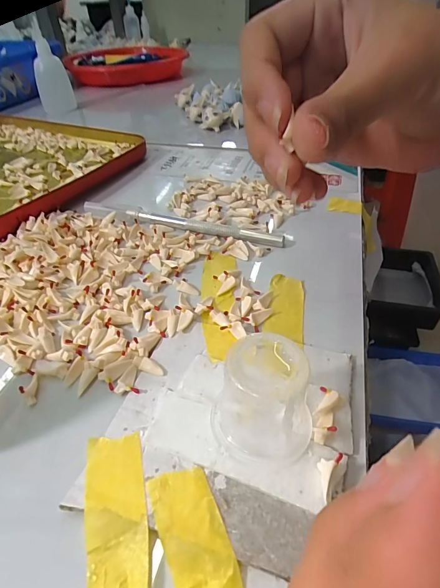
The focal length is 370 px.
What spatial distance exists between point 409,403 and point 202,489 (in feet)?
3.272

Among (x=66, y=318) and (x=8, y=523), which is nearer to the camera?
(x=8, y=523)

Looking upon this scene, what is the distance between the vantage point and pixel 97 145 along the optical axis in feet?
1.271

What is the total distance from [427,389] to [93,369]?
1.062 metres

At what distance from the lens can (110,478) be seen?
0.130 metres

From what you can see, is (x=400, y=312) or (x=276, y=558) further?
(x=400, y=312)

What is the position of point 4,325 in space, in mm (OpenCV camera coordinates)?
(-109, 16, 186)

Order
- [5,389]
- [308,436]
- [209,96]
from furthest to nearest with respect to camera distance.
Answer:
[209,96] > [5,389] > [308,436]

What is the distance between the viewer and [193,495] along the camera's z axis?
12.4cm

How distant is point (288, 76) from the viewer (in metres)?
0.152

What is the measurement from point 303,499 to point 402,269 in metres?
1.277

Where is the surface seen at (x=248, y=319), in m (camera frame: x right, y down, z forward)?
(0.014, 0.013, 0.187)

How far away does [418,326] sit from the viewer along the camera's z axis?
3.445 ft

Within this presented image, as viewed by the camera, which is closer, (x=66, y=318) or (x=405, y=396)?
(x=66, y=318)

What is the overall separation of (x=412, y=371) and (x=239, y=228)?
993 millimetres

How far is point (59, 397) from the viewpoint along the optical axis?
15.9 centimetres

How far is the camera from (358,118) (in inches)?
5.20

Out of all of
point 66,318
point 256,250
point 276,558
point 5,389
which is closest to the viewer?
point 276,558

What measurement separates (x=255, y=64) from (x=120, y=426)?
14.6 cm

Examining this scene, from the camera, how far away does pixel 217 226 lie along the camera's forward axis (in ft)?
0.823

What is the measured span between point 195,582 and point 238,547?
16 millimetres

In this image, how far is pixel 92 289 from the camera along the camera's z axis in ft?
0.688

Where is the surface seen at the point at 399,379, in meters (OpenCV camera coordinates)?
(0.500, 0.238, 1.020)
